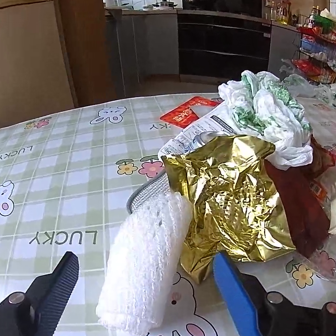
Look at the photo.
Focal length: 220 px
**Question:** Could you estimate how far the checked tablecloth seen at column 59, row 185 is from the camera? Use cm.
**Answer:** Approximately 31.5 centimeters

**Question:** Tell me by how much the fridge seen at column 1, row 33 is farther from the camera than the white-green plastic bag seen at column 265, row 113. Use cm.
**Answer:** Approximately 19.4 centimeters

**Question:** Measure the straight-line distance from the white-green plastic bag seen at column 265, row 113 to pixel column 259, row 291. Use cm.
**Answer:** Approximately 22.6 centimeters

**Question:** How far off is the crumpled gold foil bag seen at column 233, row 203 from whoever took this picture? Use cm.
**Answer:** Approximately 21.7 centimeters

